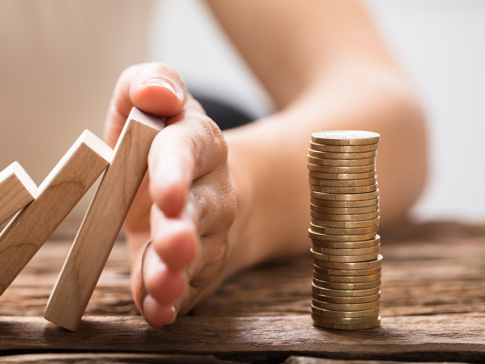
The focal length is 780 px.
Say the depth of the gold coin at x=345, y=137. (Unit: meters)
0.246
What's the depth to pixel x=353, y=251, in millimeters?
251
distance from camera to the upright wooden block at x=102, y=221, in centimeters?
24.6
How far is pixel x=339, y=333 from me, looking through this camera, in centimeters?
25.4
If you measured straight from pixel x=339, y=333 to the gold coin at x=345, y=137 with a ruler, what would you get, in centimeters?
6.4
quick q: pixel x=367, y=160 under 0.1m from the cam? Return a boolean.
False
